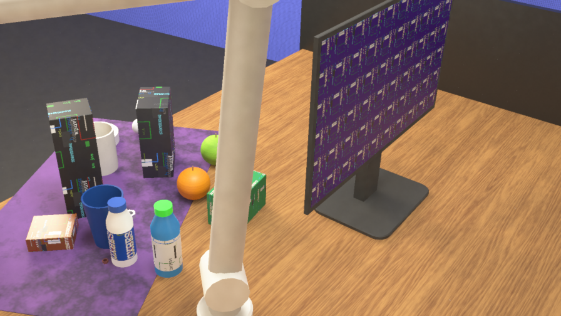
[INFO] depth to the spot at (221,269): 0.89 meters
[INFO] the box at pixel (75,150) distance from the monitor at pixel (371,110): 0.54 meters
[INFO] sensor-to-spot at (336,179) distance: 1.08 meters
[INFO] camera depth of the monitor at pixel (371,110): 1.11 meters
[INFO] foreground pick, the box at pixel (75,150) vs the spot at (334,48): the spot at (334,48)
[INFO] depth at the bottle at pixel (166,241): 1.02 meters
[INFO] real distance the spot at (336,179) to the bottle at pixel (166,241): 0.31 meters
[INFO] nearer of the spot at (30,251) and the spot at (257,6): the spot at (257,6)
